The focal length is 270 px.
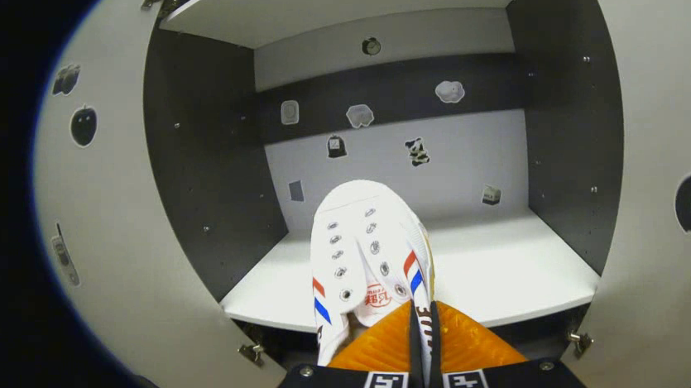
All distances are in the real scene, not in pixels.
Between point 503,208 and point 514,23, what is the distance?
41.0 centimetres

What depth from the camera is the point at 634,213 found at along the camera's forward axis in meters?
0.112

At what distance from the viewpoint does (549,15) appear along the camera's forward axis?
183 mm

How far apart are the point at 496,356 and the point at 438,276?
0.271m

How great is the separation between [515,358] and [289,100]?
20.45 inches

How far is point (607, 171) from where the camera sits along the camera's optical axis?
170mm

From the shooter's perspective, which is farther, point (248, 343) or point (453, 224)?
point (453, 224)

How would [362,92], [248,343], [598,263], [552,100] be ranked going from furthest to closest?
[362,92], [248,343], [552,100], [598,263]

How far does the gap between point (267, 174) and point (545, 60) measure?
53.4cm

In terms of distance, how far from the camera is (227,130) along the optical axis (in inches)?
15.92

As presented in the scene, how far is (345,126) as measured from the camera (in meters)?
0.467

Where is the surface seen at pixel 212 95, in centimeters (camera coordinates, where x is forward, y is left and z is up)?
(35.8, 22.6, 16.5)

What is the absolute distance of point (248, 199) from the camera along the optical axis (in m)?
0.452

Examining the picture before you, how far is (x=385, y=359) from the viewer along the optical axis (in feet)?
0.288

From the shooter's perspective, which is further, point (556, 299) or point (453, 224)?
point (453, 224)

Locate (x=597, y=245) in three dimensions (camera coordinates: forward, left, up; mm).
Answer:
(199, -287, -80)

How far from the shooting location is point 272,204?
1.731ft

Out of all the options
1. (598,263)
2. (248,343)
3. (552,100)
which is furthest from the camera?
(248,343)

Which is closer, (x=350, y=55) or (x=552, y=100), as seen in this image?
(x=552, y=100)

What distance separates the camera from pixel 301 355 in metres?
0.441

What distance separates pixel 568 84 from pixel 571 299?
299 mm

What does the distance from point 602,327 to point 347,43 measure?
0.606 m

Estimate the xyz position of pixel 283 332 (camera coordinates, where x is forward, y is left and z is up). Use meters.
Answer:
(0.443, 0.141, -0.300)
